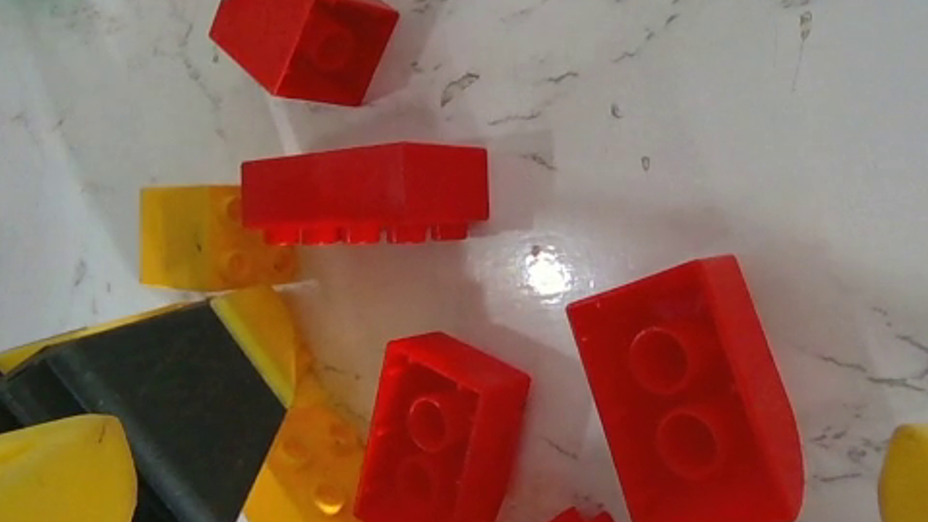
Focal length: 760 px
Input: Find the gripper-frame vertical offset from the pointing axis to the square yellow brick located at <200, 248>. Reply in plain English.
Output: Go 4.4 cm down.
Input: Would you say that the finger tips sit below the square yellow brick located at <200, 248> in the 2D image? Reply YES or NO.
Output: YES.
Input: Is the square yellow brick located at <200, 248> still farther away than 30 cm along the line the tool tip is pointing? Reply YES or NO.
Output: NO
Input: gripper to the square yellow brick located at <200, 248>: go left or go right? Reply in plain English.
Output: My answer: left.
